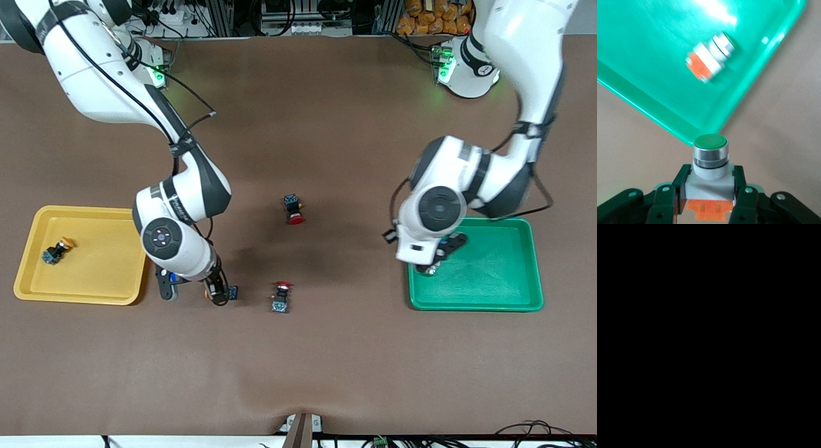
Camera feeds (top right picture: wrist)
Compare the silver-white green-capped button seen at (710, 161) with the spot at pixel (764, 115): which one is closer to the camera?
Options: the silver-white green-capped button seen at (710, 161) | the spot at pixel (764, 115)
the silver-white green-capped button seen at (710, 161)
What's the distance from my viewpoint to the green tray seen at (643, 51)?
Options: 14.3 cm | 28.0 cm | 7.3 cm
28.0 cm
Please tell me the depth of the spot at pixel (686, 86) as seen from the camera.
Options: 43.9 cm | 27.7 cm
27.7 cm
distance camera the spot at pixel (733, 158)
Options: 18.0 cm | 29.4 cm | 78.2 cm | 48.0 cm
29.4 cm
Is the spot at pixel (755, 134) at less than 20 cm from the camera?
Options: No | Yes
No
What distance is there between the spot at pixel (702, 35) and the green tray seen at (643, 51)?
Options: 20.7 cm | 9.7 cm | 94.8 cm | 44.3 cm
9.7 cm
